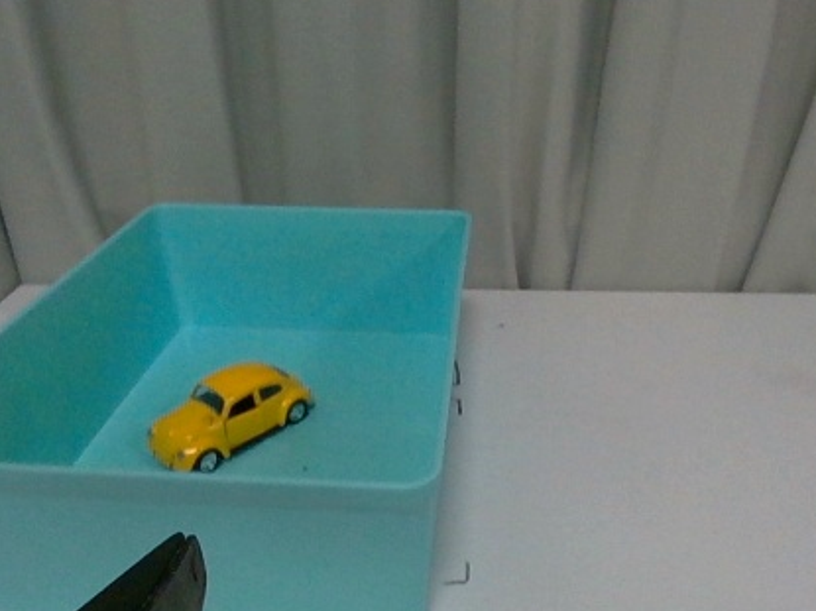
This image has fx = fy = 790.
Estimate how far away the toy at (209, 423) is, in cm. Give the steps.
Physical size ~ 9.6 cm
Edge pixels: (154, 455), (292, 377)
Size in the image = sqrt((292 - 154)**2 + (455 - 377)**2) = 159 px
Distance from the camera = focal length * physical size / size in the image = 790 * 9.6 / 159 = 47.7 cm
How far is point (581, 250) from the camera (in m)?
0.652
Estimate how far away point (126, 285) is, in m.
0.550
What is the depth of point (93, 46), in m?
0.579
